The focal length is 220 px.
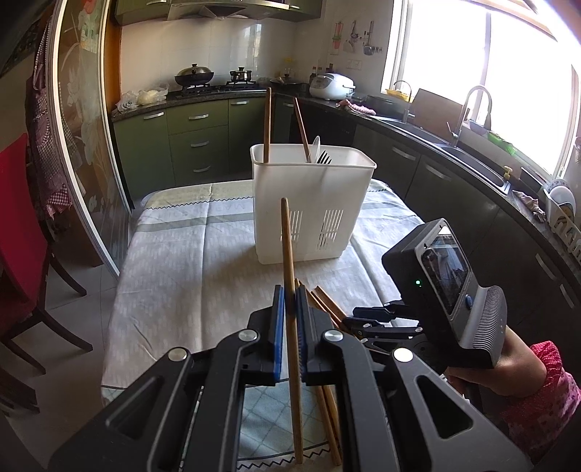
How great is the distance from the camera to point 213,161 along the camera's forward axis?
5.489 feet

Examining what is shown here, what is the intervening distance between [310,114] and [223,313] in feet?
4.529

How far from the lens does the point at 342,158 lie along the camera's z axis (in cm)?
28.2

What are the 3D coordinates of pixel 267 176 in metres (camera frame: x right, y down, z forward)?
(-0.022, -0.063, 0.222)

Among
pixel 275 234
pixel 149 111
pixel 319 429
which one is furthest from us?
pixel 149 111

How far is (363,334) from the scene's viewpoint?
0.691 ft

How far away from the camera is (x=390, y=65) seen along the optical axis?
1.179 metres

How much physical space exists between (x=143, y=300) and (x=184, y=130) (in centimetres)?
152.8

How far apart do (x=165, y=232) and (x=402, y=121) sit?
4.740ft

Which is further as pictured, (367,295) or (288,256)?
(367,295)

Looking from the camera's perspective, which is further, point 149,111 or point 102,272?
point 149,111

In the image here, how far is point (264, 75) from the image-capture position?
5.991ft

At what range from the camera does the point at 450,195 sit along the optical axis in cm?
71.7

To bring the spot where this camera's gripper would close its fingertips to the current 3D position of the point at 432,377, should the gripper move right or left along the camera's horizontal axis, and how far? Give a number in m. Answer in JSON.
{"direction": "right", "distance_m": 0.047}

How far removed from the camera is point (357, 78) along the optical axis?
1.426 metres

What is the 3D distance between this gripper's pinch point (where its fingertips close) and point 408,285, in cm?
8.3

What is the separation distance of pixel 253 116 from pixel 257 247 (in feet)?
5.352

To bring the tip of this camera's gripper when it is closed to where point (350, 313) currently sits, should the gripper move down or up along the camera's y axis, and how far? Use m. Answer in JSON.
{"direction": "down", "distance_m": 0.064}

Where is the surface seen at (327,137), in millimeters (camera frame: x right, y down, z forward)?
(235, -604, 1241)

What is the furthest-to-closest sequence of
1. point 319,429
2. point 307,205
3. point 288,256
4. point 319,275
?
point 319,275, point 307,205, point 319,429, point 288,256

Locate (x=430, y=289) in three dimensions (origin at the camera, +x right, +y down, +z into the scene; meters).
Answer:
(0.092, 0.033, 0.121)

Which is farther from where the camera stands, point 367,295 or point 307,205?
point 367,295

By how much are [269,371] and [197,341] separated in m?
0.201

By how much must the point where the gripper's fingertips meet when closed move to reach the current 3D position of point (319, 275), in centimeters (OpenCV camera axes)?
(4.5, 1.9, 18.6)

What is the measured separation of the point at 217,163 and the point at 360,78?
4.518 feet

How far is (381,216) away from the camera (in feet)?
1.458

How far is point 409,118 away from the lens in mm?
1145
